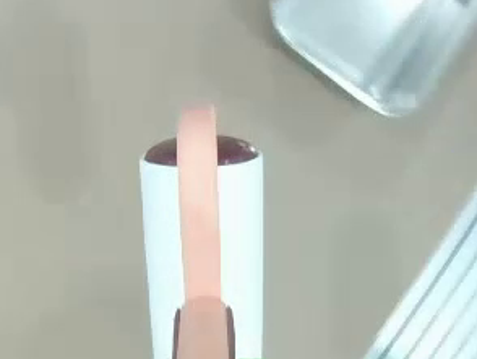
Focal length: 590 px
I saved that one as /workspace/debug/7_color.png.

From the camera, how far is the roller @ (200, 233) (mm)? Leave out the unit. 169
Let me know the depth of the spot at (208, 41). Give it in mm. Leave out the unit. 437
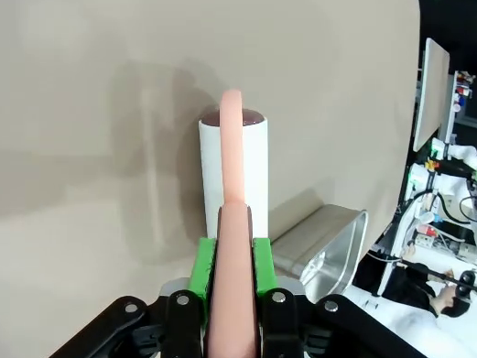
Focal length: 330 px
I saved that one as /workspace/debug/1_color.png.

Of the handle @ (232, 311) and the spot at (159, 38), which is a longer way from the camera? spot at (159, 38)
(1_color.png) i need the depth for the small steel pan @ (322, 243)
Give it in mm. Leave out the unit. 323
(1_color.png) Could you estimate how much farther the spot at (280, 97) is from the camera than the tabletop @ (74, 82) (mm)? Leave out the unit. 138
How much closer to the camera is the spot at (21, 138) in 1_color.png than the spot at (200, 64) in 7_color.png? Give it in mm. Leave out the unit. 306
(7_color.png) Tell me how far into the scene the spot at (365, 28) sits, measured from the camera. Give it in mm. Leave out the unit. 458
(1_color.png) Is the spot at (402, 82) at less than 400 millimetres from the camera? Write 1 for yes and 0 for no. 0
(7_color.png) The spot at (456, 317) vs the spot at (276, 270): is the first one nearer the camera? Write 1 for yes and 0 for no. 0
